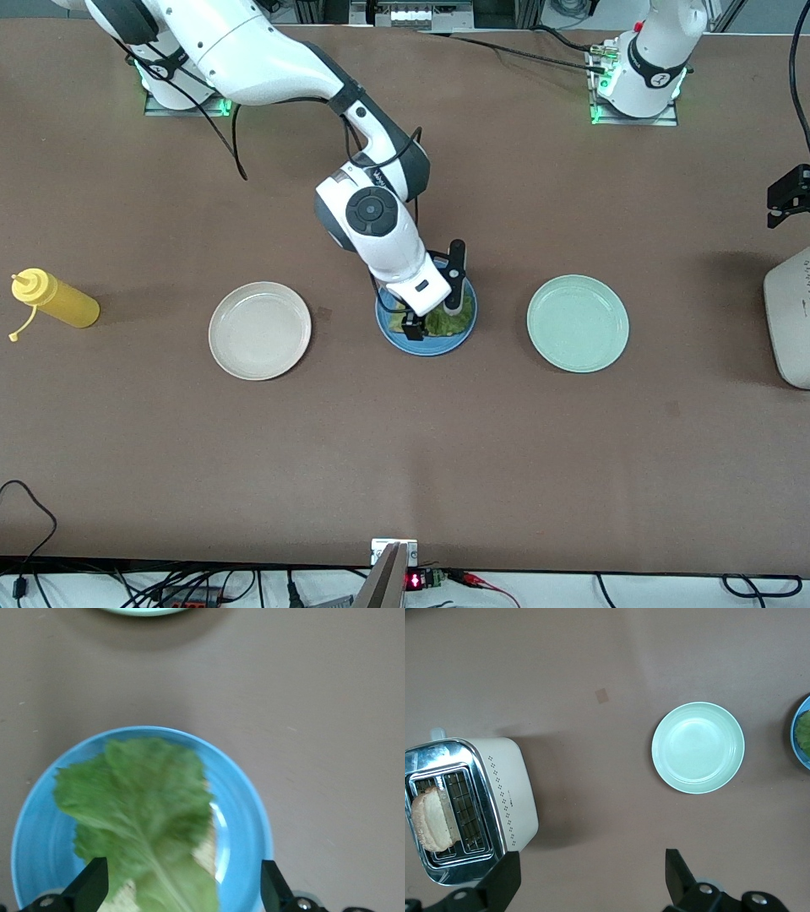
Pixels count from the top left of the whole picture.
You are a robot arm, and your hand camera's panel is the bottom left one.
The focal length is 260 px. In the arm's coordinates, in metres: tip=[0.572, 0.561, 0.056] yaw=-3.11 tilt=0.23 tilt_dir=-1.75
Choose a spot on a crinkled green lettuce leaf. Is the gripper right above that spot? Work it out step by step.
Crinkled green lettuce leaf: pixel (142, 809)
Spot straight below the gripper: (187, 856)
Offset right in the picture ≈ -0.031 m
Offset up in the picture ≈ 0.034 m
Picture right, in the arm's axes = (cos(yaw), sin(yaw)) = (cos(-3.11), sin(-3.11)) = (-1.000, -0.032)
Picture up, in the arm's axes = (-sin(yaw), cos(yaw)) = (0.032, -1.000)
Move = offset right × picture right + offset up × picture up = -0.031 × (-1.000, -0.032) + 0.034 × (0.032, -1.000) = (0.032, -0.033) m
Goal = tip + move = (0.572, 0.561) + (0.032, -0.033) = (0.604, 0.528) m
Distance to move = √(0.032² + (-0.033)²) = 0.046 m
Lined up (within 0.02 m)? 0.046 ≥ 0.02, so no
